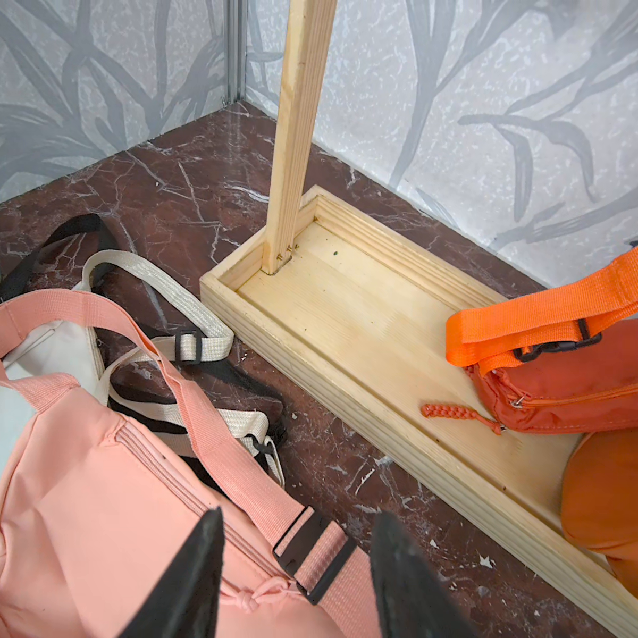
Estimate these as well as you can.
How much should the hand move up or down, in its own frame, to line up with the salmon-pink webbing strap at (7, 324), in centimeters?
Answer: 5.6 cm down
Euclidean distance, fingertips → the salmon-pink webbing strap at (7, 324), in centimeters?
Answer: 34.1 cm
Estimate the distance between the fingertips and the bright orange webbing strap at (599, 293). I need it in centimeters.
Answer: 30.7 cm
